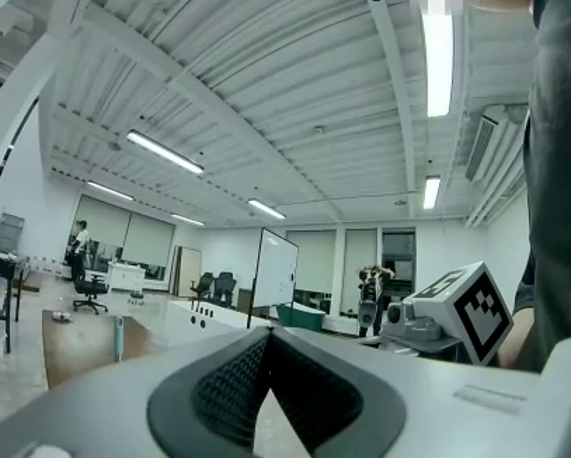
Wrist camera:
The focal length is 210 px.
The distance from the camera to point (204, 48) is 1.40 m.
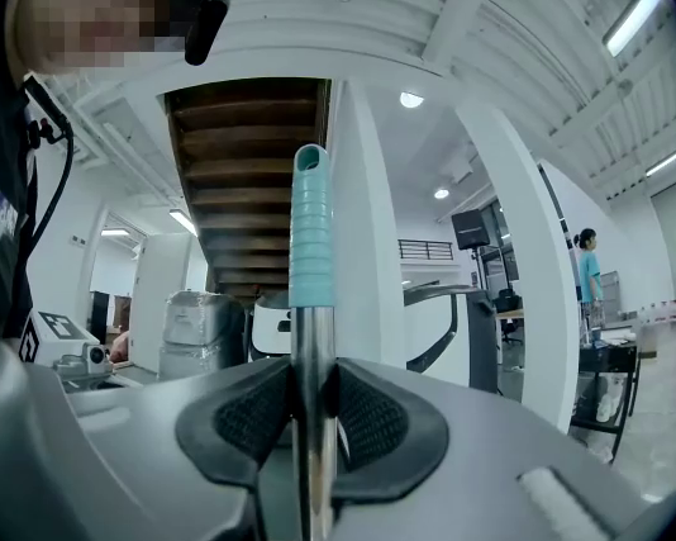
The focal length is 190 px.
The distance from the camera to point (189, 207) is 1.45 m.
